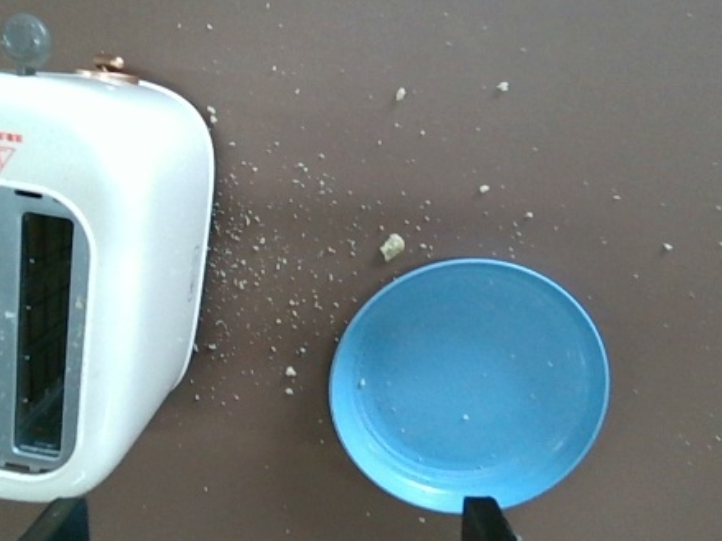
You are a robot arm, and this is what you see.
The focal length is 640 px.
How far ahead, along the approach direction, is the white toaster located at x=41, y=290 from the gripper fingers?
17.8cm
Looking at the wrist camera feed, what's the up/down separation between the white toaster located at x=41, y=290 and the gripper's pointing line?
3.6cm up
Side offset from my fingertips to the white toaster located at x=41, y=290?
13.7cm to the left
